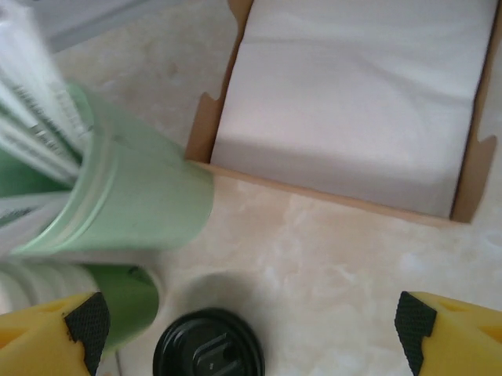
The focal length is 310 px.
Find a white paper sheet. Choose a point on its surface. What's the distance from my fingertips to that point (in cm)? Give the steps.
Where the fingertips would meet: at (253, 307), depth ≈ 9.3 cm
White paper sheet: at (351, 94), depth ≈ 26.0 cm
Ahead = object depth - fingertip depth = 26.0 - 9.3 = 16.7 cm
Right of the fingertips ≈ 8.4 cm
Down from the fingertips ≈ -11.8 cm
Distance = √(ahead² + right² + down²) = √(16.7² + 8.4² + (-11.8)²) = 22.1 cm
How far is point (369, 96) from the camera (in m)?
0.255
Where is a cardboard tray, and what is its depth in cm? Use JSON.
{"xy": [480, 150], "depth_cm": 21.4}
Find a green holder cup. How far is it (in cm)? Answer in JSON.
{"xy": [138, 197], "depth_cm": 19.5}
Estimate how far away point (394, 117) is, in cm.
24.7
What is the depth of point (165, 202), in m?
0.224
